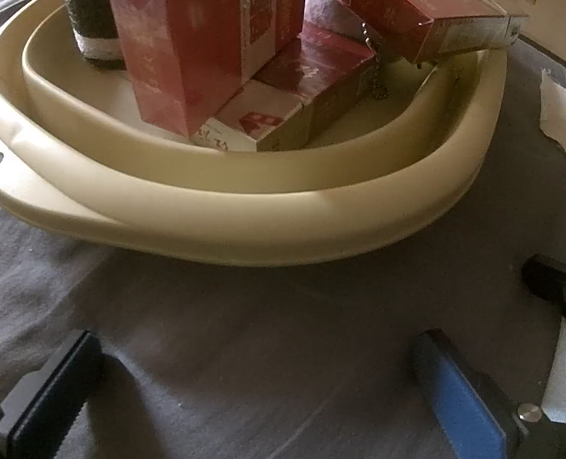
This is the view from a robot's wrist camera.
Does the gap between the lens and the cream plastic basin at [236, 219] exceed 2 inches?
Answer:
yes
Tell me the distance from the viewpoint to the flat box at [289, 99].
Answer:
about 5 inches
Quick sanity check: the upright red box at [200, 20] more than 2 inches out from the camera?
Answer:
yes
